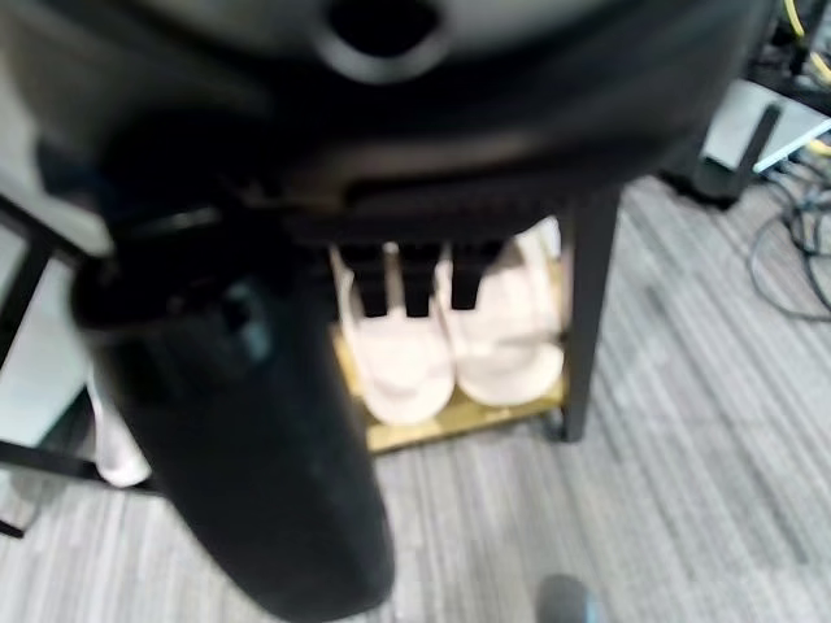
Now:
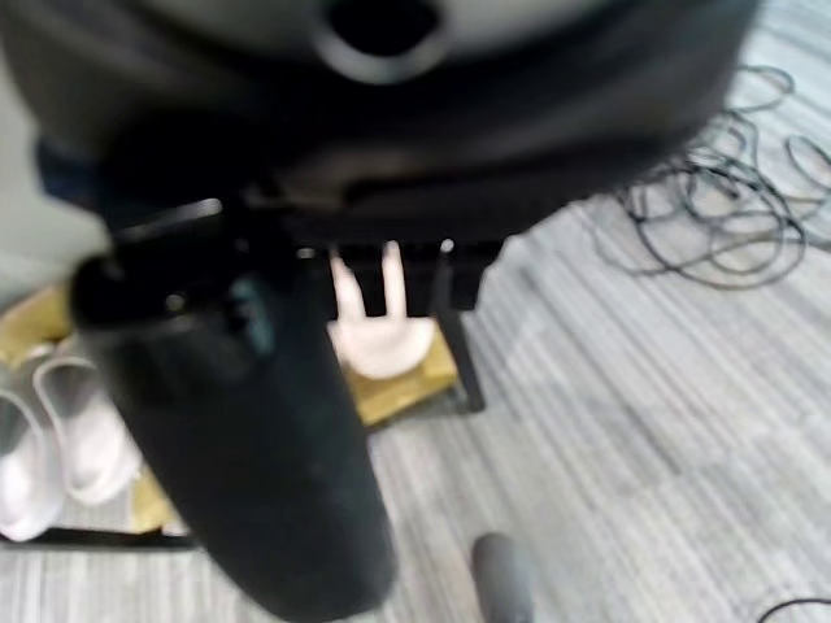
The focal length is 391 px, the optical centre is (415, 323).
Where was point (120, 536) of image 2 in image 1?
hidden
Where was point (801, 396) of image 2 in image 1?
out of view
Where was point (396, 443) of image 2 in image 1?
[472, 455]
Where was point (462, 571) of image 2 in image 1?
[528, 606]
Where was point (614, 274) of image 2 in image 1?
[765, 312]
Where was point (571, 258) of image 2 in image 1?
[711, 285]
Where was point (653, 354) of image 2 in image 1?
[800, 418]
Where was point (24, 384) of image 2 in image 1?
hidden
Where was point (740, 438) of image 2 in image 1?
out of view
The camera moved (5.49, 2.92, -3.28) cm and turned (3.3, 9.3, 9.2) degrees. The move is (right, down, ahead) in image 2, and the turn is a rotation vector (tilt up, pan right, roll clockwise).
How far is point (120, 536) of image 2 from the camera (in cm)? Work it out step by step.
Same point in image 1: hidden, so can't triangulate
Estimated depth ~ 52.0 cm
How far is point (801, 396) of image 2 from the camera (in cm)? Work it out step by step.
Same point in image 1: out of view, so can't triangulate
Estimated depth ~ 49.9 cm
